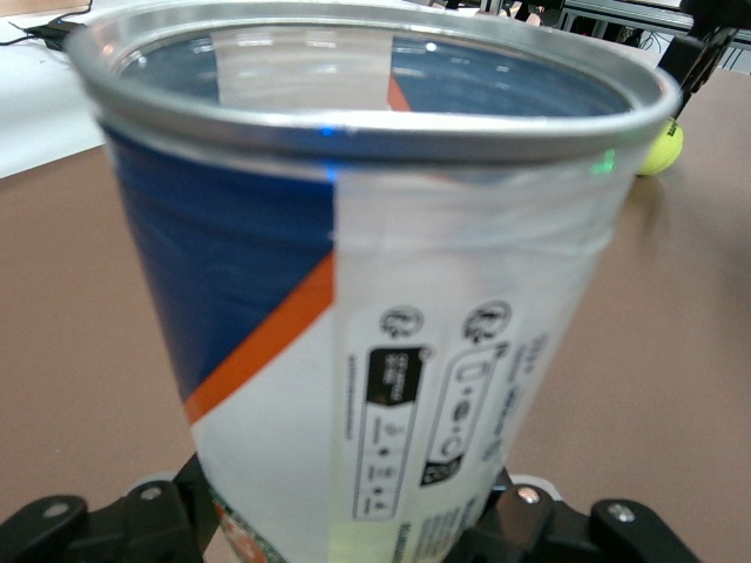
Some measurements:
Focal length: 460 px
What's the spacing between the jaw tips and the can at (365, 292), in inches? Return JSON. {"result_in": 4.7}
